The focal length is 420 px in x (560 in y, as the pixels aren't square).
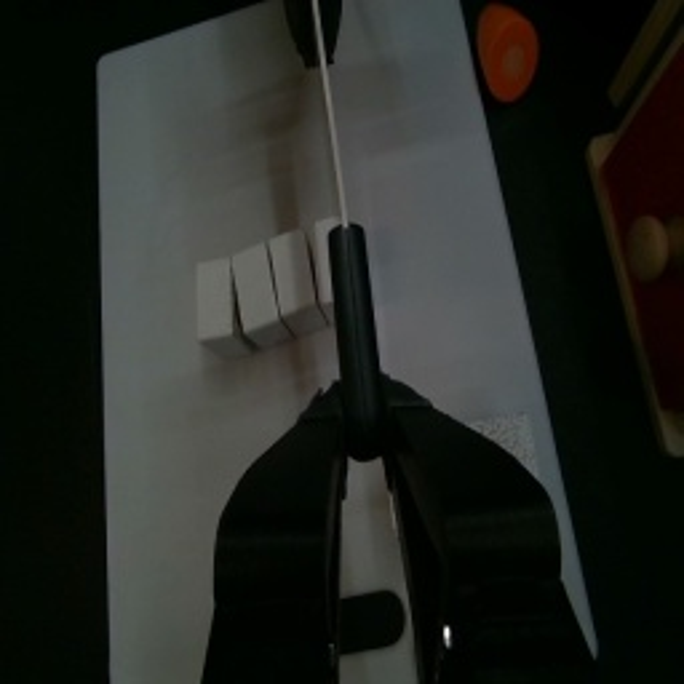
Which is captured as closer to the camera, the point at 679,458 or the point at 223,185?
the point at 679,458

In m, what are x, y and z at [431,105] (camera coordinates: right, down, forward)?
(0.060, -0.120, 0.281)

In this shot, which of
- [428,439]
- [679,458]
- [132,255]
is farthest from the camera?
[132,255]

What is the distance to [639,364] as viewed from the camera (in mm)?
223

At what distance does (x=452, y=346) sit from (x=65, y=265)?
0.27m

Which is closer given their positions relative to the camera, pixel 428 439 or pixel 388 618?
pixel 428 439

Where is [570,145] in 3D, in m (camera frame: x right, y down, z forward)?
(0.143, -0.093, 0.260)

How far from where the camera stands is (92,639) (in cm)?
23.8

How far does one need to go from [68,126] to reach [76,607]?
26.0 centimetres

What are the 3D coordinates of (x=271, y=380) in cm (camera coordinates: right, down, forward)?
(-4.3, 1.7, 25.7)

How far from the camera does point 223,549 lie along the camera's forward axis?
0.236 ft

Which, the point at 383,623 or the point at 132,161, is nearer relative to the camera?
the point at 383,623

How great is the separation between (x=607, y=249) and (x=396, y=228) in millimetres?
124

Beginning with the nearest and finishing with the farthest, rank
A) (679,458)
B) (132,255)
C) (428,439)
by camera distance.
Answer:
(428,439) → (679,458) → (132,255)

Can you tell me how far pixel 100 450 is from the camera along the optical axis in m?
0.26

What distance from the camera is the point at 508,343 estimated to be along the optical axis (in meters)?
0.24

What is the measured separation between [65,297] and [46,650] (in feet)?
0.54

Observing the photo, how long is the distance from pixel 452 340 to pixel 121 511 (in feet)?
0.70

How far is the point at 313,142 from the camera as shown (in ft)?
0.94

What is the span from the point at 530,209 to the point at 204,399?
0.719ft

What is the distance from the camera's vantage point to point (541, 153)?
0.861 feet

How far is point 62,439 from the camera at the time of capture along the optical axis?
0.876ft

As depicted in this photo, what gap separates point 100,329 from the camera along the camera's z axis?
0.28 m
